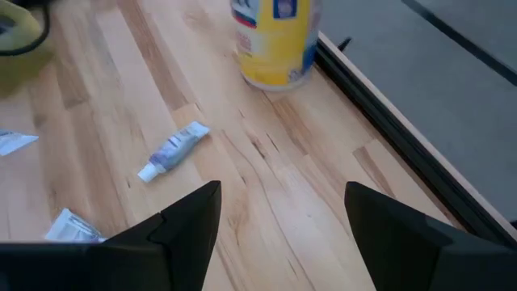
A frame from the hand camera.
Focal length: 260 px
How far to the side of the end effector does the white tube at [14, 141] lie? Round it. Say it as you would aloud.
left: thirty-four centimetres
